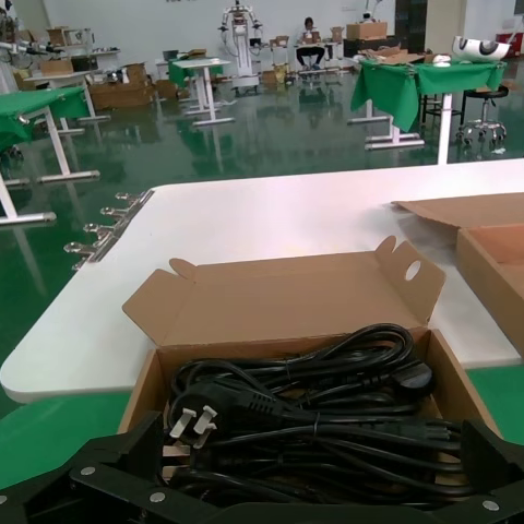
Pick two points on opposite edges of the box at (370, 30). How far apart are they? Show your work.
True size: about 38.8 cm
Edge pixels: (346, 33), (386, 29)
Size in pixels = sqrt((386 - 346)^2 + (33 - 29)^2) = 40 px
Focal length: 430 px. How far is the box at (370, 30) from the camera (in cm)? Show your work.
Depth = focal length * true size / size in pixels = 430 * 38.8 / 40 = 417.1 cm
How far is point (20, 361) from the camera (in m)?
0.437
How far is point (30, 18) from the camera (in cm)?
613.0
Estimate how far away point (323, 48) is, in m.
6.357
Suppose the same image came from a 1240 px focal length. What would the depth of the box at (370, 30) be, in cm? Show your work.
Depth = focal length * true size / size in pixels = 1240 * 38.8 / 40 = 1202.8 cm
